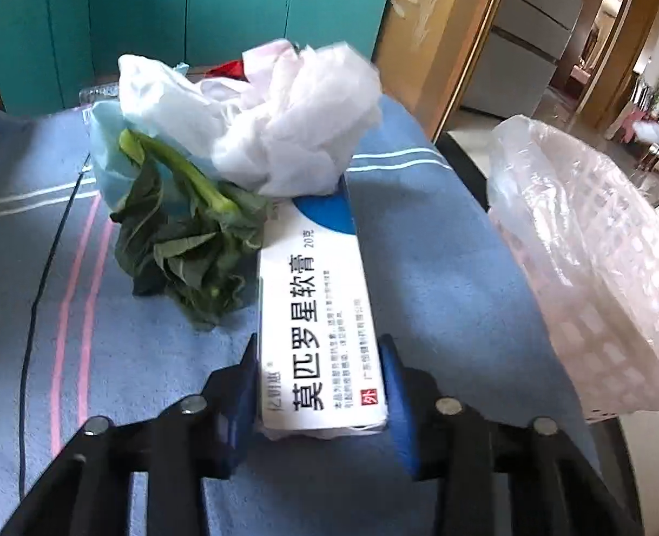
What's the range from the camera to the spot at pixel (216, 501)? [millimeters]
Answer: About 88 mm from the camera.
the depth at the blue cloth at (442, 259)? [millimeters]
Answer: Its depth is about 171 mm.
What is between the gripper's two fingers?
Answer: A white box with Chinese writing
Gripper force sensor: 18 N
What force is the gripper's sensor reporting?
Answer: 18 N
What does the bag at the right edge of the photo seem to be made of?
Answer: It seems to be made of thin, translucent plastic.
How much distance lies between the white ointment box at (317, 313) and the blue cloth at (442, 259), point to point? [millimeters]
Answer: roughly 89 mm
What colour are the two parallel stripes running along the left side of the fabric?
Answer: Pink
